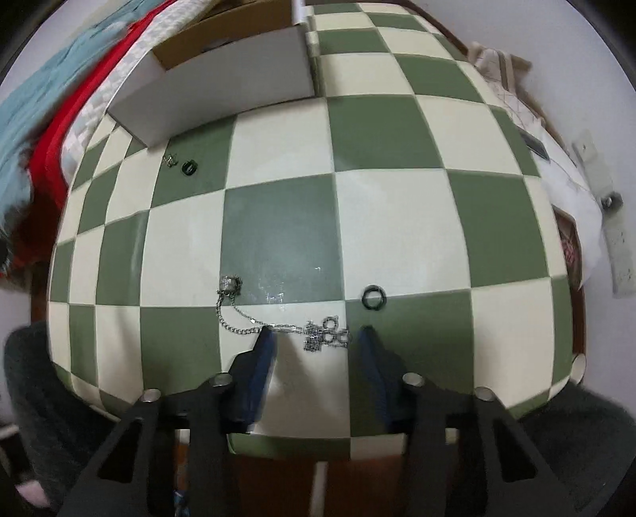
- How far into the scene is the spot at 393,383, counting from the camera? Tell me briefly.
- Approximately 0.076m.
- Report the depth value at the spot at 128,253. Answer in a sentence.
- That's 0.161m.
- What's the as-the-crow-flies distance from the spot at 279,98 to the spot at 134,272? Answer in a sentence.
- I'd say 0.183m.
